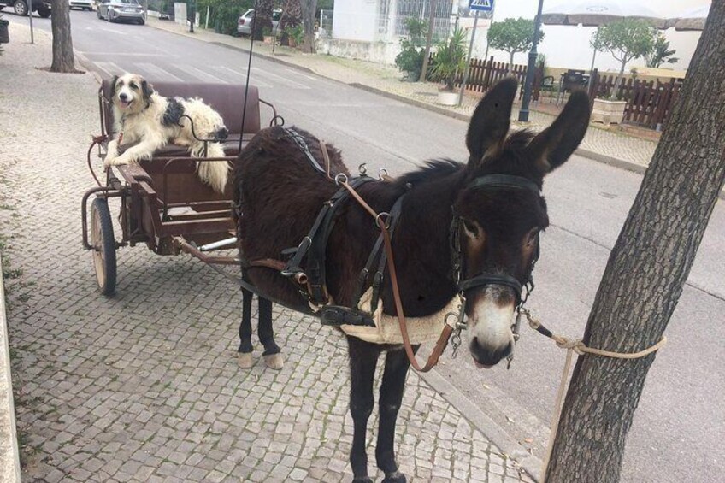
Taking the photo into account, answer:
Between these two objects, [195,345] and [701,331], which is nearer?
[195,345]

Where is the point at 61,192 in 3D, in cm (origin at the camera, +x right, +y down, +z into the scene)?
(-408, -66, 753)

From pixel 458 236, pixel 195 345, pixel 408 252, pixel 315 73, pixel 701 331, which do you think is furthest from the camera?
pixel 315 73

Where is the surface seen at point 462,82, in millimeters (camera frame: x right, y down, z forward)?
(3356, -5313, 18562)

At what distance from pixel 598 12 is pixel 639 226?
63.1 ft

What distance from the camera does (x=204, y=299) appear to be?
202 inches

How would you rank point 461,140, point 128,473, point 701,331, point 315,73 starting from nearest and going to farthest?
point 128,473 < point 701,331 < point 461,140 < point 315,73

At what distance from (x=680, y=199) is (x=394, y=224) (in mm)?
1145

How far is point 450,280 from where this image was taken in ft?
7.84

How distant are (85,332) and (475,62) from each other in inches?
717

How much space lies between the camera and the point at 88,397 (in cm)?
366

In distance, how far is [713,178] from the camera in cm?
210

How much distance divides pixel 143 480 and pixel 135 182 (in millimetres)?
2390

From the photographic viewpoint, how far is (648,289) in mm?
2291

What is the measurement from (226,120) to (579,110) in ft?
15.8

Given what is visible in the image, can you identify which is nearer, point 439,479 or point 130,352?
point 439,479

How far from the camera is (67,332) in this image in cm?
439

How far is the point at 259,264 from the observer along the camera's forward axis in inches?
133

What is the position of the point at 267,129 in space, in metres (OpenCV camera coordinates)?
(-0.68, -0.80, 3.98)

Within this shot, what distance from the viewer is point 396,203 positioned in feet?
8.34

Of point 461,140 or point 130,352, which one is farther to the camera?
point 461,140

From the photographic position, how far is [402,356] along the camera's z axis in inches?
117

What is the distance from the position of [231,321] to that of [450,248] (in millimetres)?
3092
